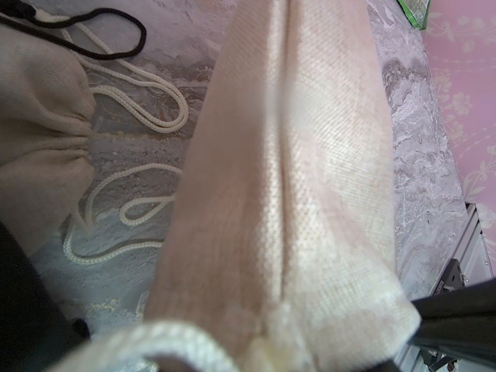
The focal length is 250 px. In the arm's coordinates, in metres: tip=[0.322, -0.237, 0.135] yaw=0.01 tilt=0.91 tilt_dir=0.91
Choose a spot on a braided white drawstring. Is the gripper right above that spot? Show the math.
Braided white drawstring: pixel (162, 126)
Where the gripper would land: (179, 252)
Gap right in the image ~ -0.020 m
Gap up in the image ~ 0.089 m
Image right, in the arm's axes = (cos(yaw), sin(yaw)) = (cos(0.01), sin(0.01)) = (1.000, 0.010)
Image up, in the arm's axes = (-sin(yaw), cos(yaw)) = (-0.010, 1.000)
Move = gap right * image right + gap up * image up = -0.020 * (1.000, 0.010) + 0.089 * (-0.010, 1.000) = (-0.021, 0.089) m
Target = tip + move = (0.322, -0.237) + (-0.021, 0.089) = (0.301, -0.148) m
Length of the move = sqrt((-0.021)**2 + 0.089**2) = 0.091 m
Lined up (within 0.02 m)? 0.091 >= 0.02, so no
